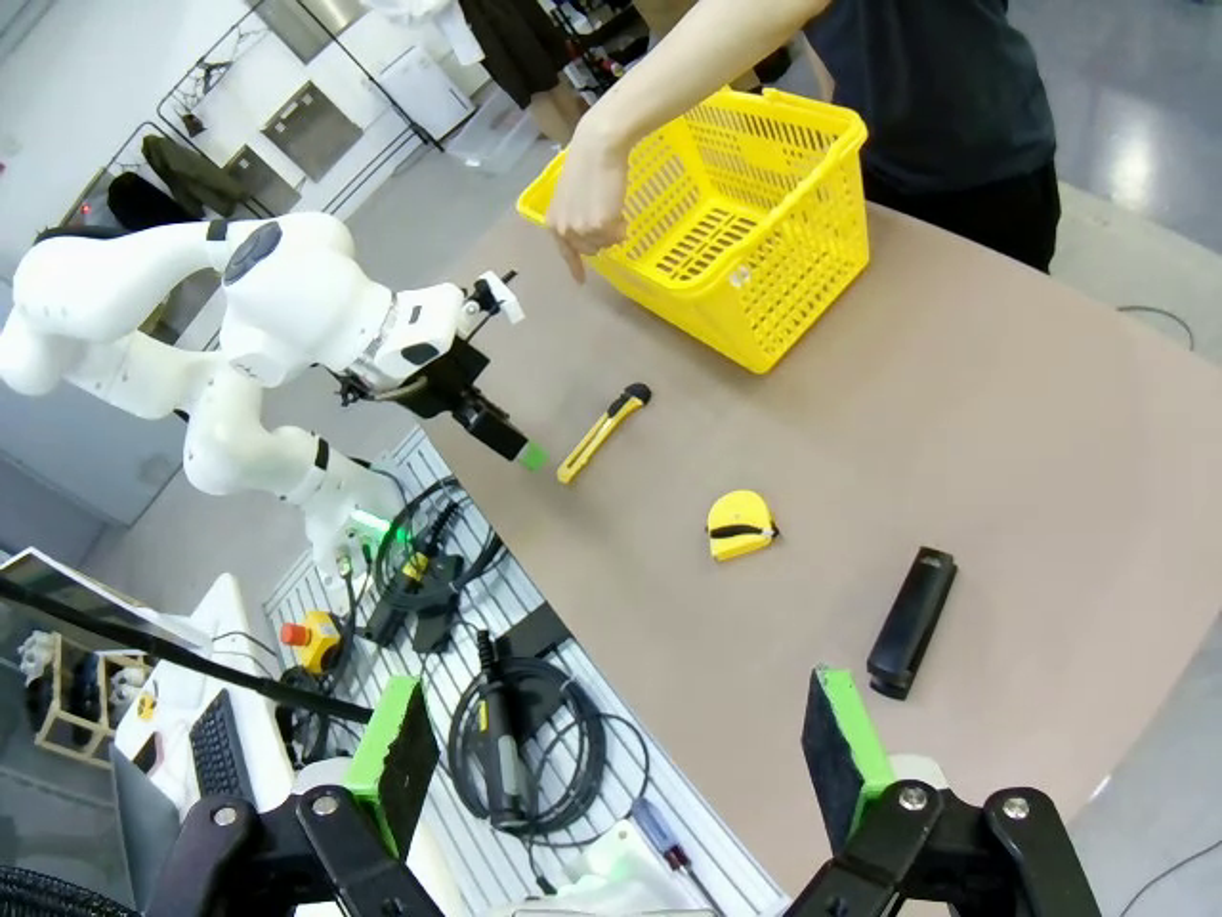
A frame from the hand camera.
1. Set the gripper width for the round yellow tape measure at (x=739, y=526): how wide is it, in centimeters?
6.4 cm.
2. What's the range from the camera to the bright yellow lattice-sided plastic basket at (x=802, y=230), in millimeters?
594 mm.
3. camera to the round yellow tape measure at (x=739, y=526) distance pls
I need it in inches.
24.6 in.
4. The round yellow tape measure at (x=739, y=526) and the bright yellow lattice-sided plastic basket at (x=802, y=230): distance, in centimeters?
27.9 cm.
